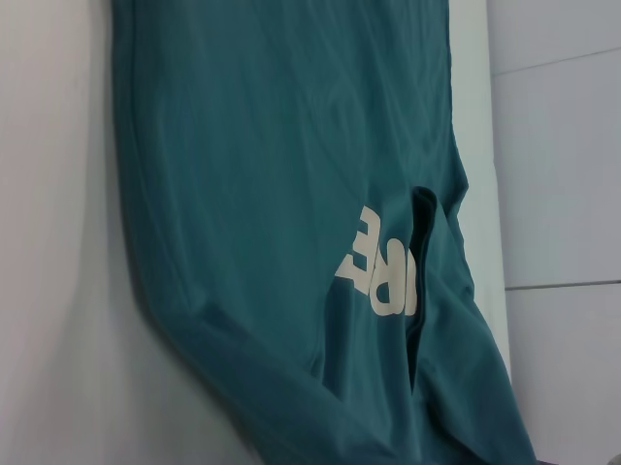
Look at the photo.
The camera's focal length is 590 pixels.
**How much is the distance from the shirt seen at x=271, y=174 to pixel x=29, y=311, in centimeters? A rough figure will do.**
Roughly 12 cm in a straight line.

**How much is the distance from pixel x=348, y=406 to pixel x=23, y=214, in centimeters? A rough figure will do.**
Roughly 20 cm in a straight line.

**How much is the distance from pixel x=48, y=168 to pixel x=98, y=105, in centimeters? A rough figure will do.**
Roughly 3 cm in a straight line.

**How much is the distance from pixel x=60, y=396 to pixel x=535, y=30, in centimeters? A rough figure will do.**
Roughly 107 cm in a straight line.

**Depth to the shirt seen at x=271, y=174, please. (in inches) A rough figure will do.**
The camera is 10 in from the shirt seen at x=271, y=174.

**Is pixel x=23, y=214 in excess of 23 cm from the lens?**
No

